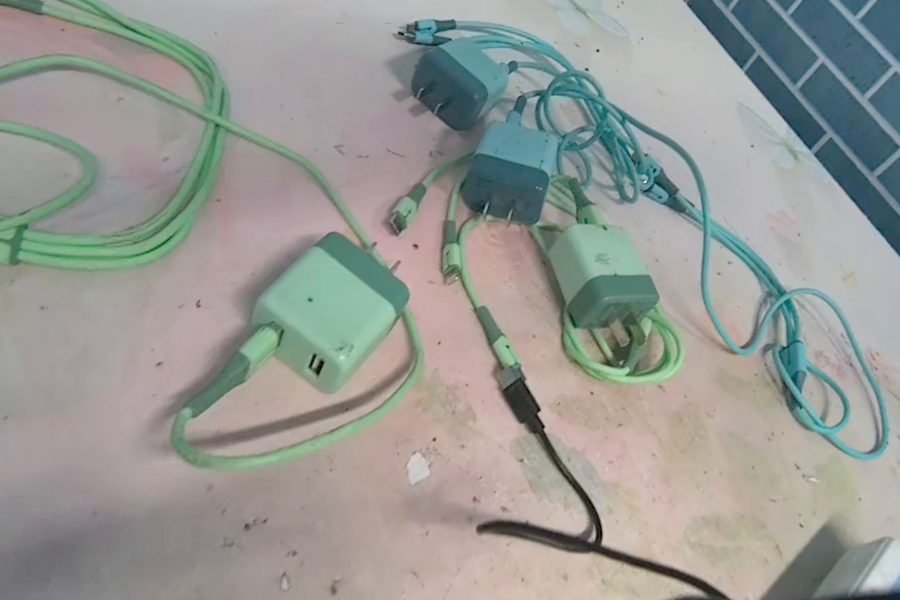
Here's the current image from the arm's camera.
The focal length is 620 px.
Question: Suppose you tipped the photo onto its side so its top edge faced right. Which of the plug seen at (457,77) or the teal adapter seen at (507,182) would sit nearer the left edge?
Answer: The teal adapter

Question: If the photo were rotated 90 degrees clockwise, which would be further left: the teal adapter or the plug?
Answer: The teal adapter

